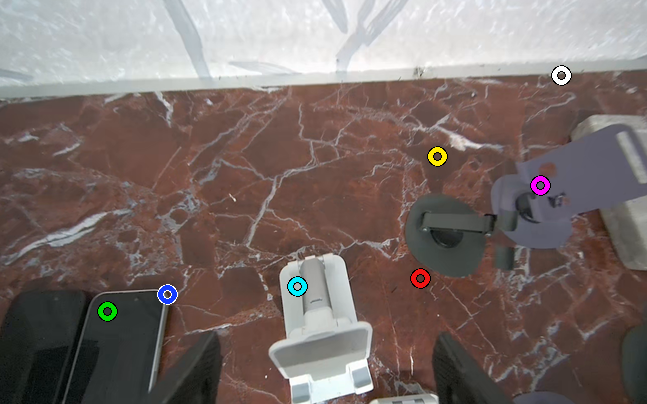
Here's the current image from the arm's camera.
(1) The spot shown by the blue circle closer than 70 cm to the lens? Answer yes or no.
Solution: Yes
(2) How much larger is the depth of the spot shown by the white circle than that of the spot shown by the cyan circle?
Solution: Around 11.0 cm deeper.
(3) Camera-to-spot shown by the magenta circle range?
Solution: 25.9 cm, roughly.
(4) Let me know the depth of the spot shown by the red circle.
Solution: About 28.1 cm.
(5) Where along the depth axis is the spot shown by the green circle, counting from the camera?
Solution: The depth is 26.7 cm.
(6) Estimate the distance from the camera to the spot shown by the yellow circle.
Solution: Its depth is about 33.4 cm.
